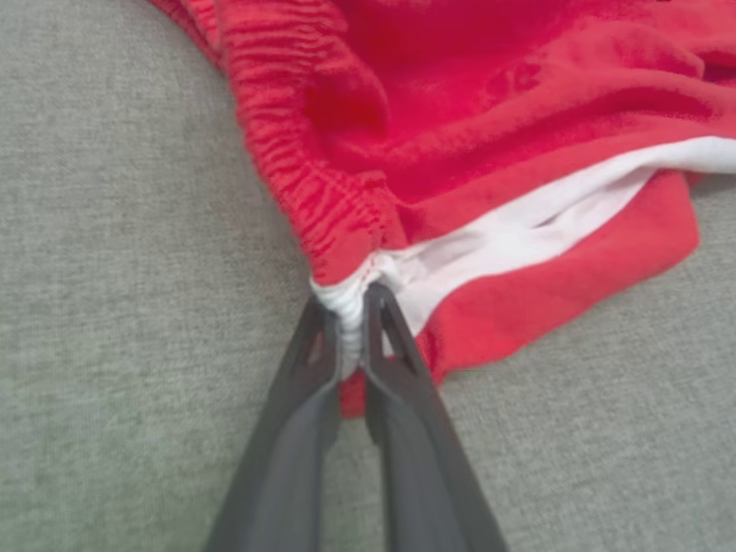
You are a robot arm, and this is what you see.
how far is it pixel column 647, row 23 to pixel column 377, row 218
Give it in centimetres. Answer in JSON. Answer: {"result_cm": 13.3}
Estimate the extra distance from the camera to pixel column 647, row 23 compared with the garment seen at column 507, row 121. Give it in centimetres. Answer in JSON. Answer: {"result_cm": 3.3}
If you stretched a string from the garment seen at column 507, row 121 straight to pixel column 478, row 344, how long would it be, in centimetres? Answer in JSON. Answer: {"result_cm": 6.2}
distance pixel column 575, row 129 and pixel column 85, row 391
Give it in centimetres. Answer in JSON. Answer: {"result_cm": 14.3}
